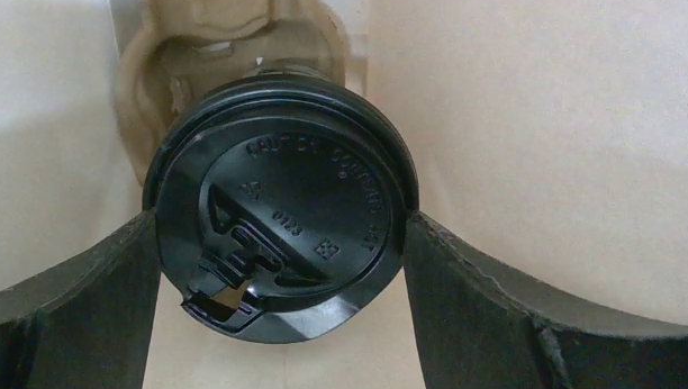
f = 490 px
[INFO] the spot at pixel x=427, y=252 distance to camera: 12.4 centimeters
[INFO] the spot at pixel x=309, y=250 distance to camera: 15.4 centimeters
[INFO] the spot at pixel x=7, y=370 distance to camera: 6.0 centimeters
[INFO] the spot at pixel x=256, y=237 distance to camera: 14.9 centimeters
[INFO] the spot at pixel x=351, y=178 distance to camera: 14.3 centimeters
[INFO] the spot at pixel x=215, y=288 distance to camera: 15.6 centimeters
